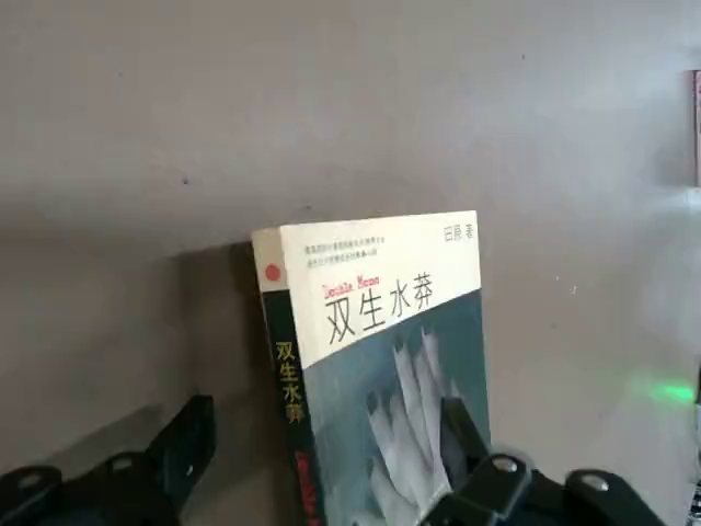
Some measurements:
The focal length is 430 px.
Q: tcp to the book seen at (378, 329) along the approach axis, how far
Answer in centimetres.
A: 3.5 centimetres
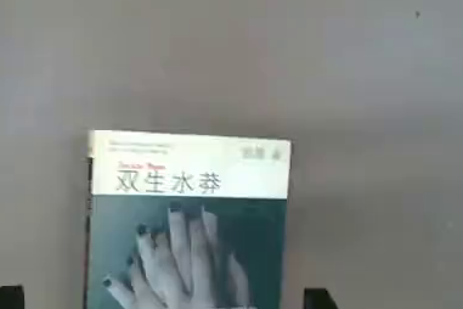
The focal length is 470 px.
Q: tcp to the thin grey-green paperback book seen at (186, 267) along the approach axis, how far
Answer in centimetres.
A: 22.1 centimetres
